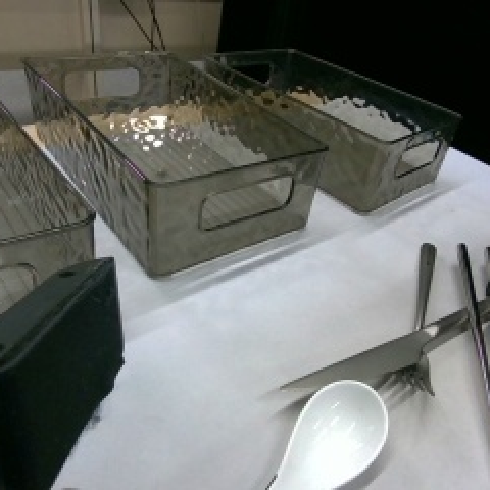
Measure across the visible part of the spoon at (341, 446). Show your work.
Real span ≈ 4.4 cm
Opposite edges: (294, 426), (373, 460)
Span in the image = √((373 - 294)² + (460 - 426)²) = 86 px
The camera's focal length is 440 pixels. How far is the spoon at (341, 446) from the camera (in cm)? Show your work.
Distance from the camera = focal length · real span / span in the image = 440 · 4.4 / 86 = 22.5 cm
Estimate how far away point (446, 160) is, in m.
0.573
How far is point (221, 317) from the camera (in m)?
0.292
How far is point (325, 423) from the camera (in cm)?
23.9
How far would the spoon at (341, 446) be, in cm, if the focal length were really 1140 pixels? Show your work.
Distance from the camera = focal length · real span / span in the image = 1140 · 4.4 / 86 = 58.3 cm
